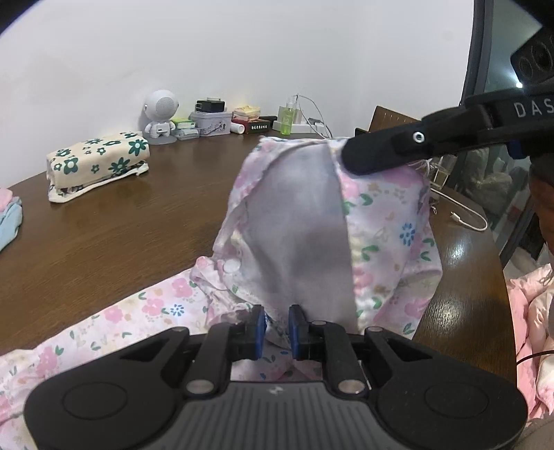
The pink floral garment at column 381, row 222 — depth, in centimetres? 11.7 cm.
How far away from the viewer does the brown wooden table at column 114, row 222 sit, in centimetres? 25.3 cm.
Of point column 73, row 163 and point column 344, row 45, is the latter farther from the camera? Yes.
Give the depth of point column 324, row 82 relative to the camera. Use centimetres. 99.3 cm.
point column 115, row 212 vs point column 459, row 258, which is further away Point column 459, row 258.
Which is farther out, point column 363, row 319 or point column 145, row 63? Point column 145, row 63.
